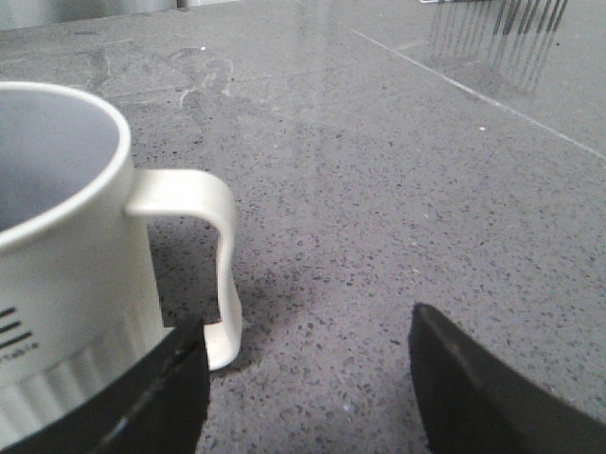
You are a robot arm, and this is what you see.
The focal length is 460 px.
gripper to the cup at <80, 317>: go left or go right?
Left.

